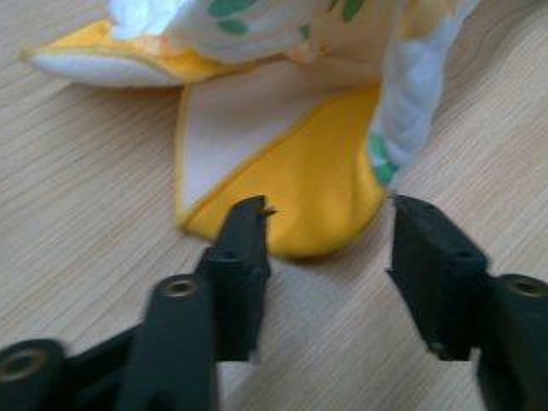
Give the 3D distance separating the surface at [43, 355] and the surface at [184, 393].
=> 26 mm
What's the z-distance of the surface at [247, 38] from the camera?
=> 137 mm
What's the camera depth reading for the surface at [444, 297]?
=> 71 mm
How much distance lies between the surface at [444, 297] and the surface at [202, 235], point to point?
=> 84 mm
Could you figure out which of the surface at [218, 250] and the surface at [276, 322] is farther away?
=> the surface at [276, 322]
closest to cam between the surface at [184, 393] and the surface at [202, 235]?
=> the surface at [184, 393]
Distance of the surface at [43, 355] from the lens?
=> 58 mm
The surface at [276, 322] from the surface at [247, 38], distance?
=> 101 mm
